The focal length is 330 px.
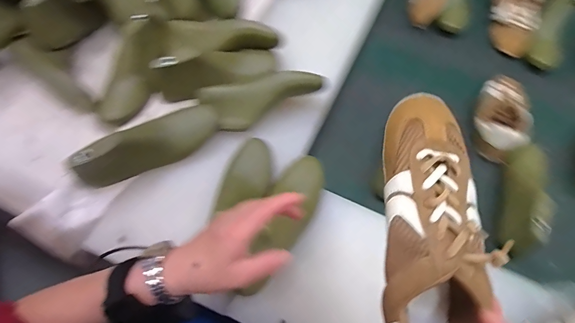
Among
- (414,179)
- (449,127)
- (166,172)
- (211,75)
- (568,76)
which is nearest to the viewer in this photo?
(414,179)

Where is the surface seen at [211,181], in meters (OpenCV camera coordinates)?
(-0.129, 0.034, 0.561)

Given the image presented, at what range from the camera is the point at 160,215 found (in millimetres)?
529

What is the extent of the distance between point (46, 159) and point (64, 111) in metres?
0.099

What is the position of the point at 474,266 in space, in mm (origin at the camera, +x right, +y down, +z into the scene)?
(136, 76, 239)

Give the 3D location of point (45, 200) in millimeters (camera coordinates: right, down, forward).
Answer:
(-362, 58, 492)

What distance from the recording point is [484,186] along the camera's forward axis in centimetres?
66.2

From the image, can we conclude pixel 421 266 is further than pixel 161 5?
No

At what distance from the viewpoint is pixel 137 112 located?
1.964 feet

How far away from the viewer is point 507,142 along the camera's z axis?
0.628 m

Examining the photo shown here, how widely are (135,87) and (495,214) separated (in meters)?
0.699

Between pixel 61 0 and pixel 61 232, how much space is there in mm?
393

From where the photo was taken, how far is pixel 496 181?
25.70 inches

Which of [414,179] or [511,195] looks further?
[511,195]

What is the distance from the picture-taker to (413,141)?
275 mm

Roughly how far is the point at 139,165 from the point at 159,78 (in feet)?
0.567

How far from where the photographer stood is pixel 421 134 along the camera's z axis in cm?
27.9

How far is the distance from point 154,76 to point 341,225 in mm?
427

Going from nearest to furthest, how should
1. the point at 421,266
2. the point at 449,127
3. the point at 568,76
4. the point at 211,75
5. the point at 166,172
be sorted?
1. the point at 421,266
2. the point at 449,127
3. the point at 166,172
4. the point at 211,75
5. the point at 568,76

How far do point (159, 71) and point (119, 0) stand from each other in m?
0.161

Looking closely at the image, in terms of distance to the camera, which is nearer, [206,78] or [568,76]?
[206,78]

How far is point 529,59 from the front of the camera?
31.83 inches

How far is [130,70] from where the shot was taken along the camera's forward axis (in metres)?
0.583
